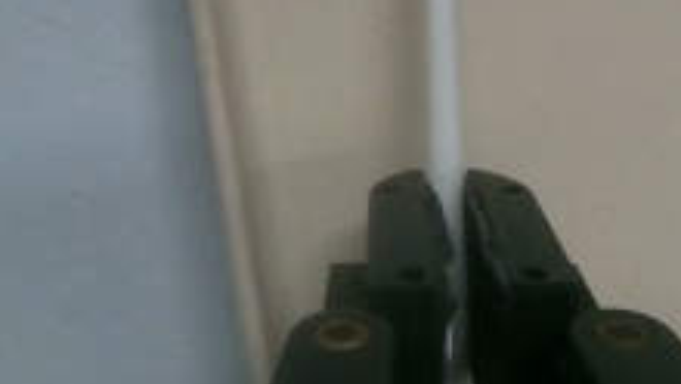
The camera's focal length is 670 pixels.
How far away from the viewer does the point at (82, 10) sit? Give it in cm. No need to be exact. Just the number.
12
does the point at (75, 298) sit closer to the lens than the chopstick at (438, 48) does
Yep
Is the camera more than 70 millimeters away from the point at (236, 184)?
Yep
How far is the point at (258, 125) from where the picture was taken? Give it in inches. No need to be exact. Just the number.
5
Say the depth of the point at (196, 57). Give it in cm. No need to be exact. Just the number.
12
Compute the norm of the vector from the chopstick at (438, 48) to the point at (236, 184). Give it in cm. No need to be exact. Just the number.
5
